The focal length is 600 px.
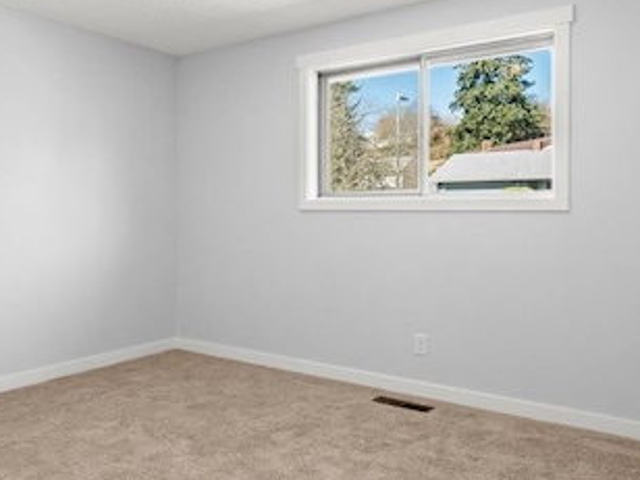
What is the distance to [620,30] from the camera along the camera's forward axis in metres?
3.29

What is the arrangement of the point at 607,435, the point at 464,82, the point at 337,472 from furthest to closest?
the point at 464,82
the point at 607,435
the point at 337,472

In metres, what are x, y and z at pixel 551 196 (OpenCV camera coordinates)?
(1.30, -0.25, 3.54)

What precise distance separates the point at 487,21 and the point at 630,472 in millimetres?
2513

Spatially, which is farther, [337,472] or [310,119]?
[310,119]

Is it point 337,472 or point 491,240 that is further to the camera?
point 491,240

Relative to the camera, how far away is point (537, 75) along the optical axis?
146 inches

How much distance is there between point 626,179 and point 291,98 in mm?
2295

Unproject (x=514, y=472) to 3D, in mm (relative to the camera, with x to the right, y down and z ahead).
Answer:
(851, 1032, 2771)

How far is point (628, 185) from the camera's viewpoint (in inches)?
129

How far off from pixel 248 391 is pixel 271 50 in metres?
2.54

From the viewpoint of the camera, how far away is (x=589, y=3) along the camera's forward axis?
3372mm

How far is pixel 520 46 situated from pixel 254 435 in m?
2.72

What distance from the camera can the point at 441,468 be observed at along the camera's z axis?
2797mm

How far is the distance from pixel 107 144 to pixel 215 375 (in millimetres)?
1943

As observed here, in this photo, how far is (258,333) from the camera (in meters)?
4.68

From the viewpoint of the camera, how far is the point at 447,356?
3853 millimetres

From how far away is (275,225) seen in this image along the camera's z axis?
4.59 m

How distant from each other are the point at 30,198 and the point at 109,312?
109 cm

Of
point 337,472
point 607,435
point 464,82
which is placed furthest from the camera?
point 464,82

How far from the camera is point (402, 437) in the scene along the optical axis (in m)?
3.19

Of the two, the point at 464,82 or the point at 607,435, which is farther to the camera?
the point at 464,82

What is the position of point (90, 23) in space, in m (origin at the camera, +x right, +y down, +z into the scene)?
(-1.67, -1.57, 4.21)
